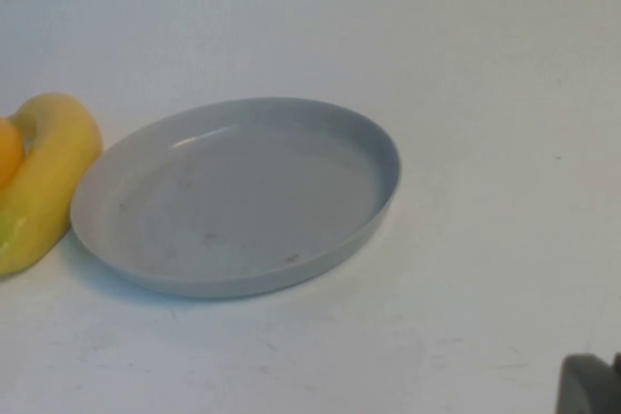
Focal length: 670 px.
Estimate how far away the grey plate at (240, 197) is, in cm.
38.5
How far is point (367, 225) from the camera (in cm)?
36.0
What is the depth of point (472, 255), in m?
0.360
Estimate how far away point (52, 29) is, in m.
0.676
